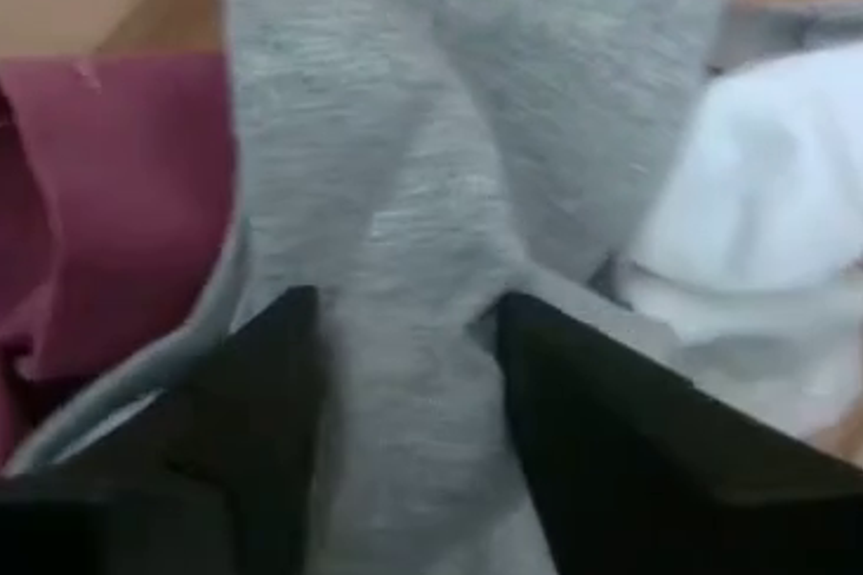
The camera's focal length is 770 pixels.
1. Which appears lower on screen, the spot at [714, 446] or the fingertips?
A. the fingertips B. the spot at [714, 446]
B
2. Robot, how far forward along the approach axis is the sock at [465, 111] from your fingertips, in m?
0.015 m
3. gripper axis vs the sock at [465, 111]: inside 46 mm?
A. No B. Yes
B
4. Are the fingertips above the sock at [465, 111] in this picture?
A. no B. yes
A
